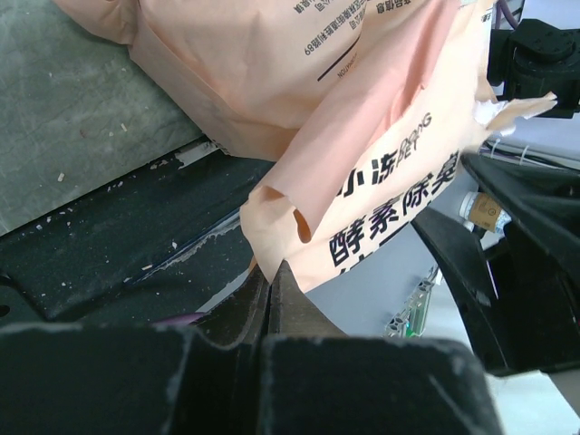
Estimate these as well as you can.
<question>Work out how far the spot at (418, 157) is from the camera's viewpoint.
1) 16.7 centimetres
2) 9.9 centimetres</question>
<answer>1) 16.7 centimetres</answer>
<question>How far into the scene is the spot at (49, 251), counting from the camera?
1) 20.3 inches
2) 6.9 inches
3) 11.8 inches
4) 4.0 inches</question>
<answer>2) 6.9 inches</answer>
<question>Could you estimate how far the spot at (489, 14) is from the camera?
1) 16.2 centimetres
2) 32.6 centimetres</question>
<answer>1) 16.2 centimetres</answer>
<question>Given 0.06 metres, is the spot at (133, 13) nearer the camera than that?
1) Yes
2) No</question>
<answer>2) No</answer>
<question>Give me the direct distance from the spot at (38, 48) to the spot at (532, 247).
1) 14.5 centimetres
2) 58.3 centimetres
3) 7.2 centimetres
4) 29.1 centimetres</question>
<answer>4) 29.1 centimetres</answer>
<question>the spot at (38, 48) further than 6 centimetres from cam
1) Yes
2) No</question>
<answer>1) Yes</answer>
